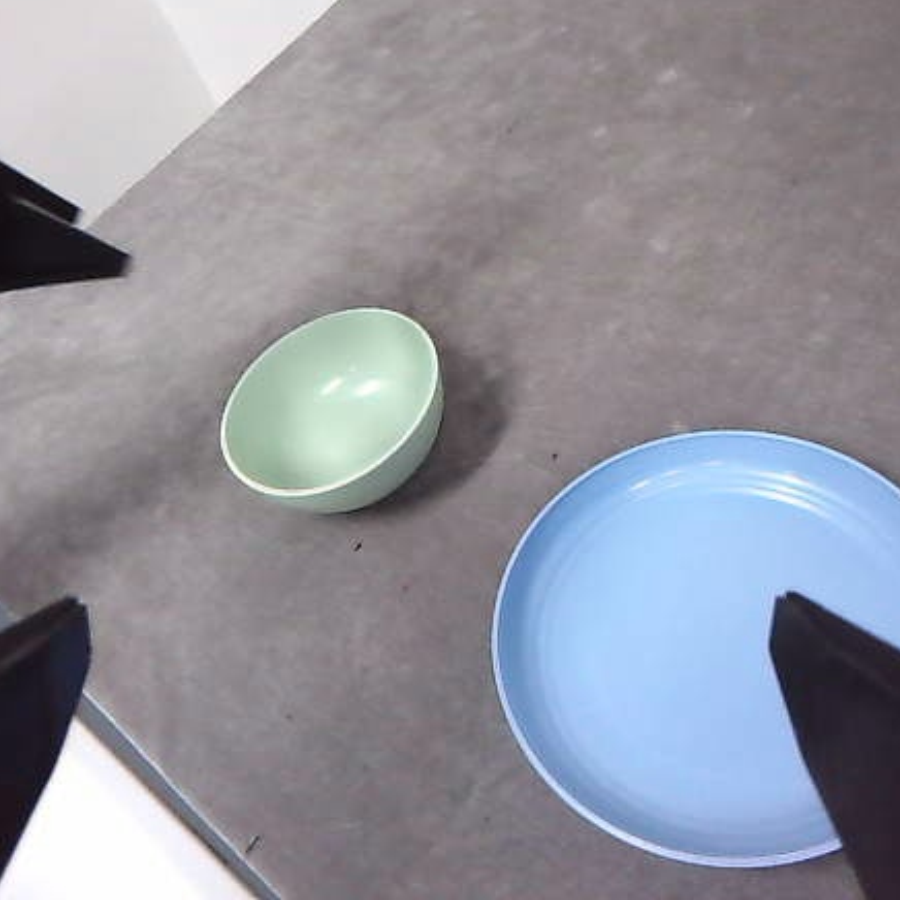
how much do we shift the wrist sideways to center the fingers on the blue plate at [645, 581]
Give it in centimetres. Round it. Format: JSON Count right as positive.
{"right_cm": 10}
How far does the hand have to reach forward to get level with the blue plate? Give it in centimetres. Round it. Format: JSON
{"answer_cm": 28}
